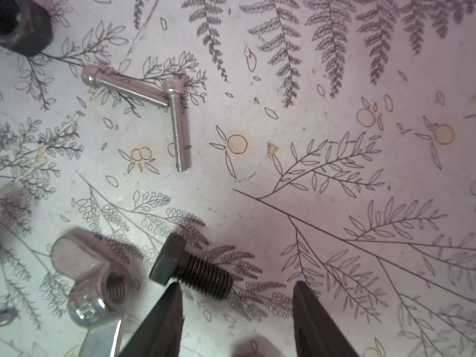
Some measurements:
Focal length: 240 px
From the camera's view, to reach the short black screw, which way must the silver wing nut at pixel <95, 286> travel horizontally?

Right

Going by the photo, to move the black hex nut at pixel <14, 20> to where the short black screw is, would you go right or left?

Right

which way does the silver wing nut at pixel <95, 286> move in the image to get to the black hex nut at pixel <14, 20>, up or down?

Up

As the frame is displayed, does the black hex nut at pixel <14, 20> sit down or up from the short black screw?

Up

